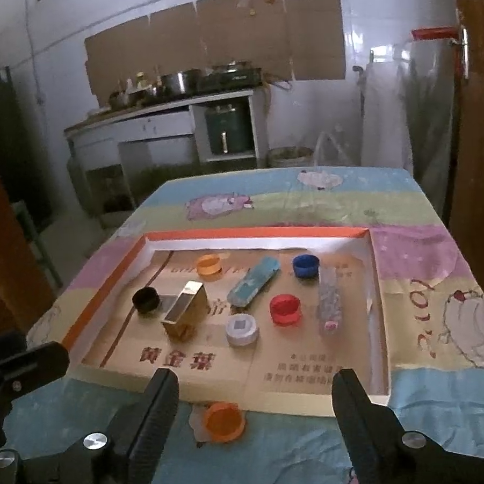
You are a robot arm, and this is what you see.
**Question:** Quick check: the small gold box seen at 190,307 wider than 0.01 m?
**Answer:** Yes.

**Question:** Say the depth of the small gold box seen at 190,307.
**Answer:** Approximately 32.7 cm.

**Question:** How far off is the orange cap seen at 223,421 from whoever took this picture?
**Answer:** Approximately 23.3 cm.

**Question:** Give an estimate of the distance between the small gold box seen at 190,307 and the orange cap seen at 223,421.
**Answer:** Approximately 13.1 cm.

